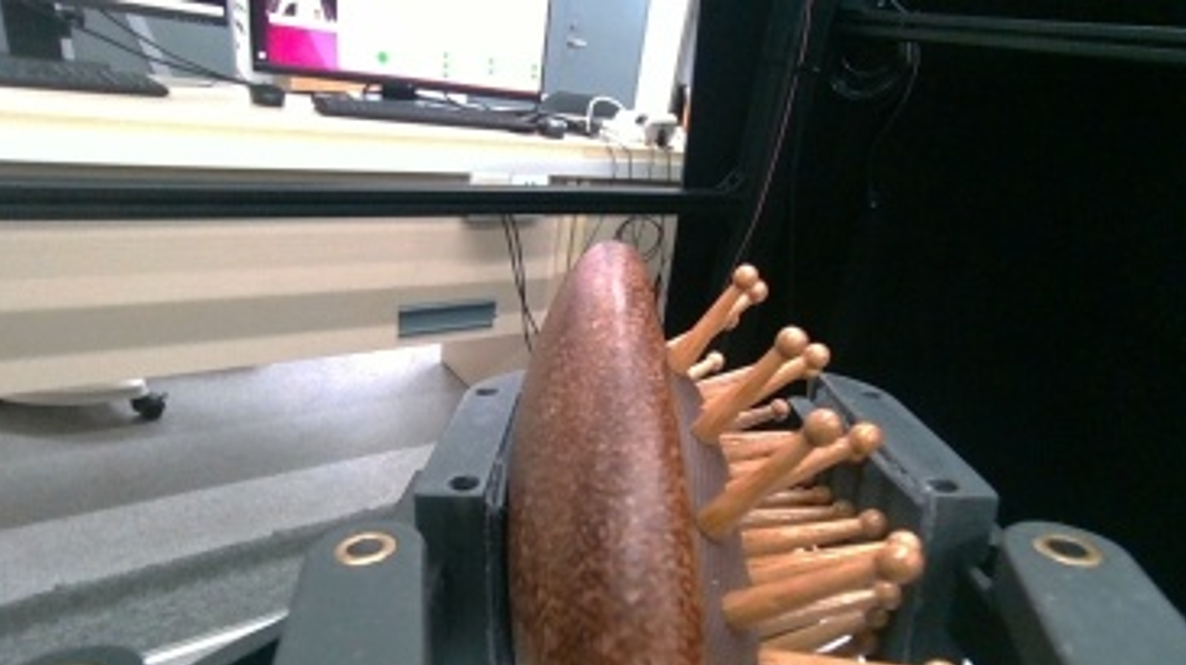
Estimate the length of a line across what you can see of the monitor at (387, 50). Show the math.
Physical size ≈ 61.0 cm
Endpoints: (251, 50), (542, 50)
Apparent size = 542 - 251 = 291 px
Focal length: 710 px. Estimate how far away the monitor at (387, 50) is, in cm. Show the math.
Depth = focal length × physical size / apparent size = 710 × 61.0 / 291 = 148.8 cm
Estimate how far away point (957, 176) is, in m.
1.184
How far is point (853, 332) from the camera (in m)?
1.412
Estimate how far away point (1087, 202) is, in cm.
101.9
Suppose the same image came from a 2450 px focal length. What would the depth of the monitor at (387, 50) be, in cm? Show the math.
Depth = focal length × physical size / apparent size = 2450 × 61.0 / 291 = 513.6 cm
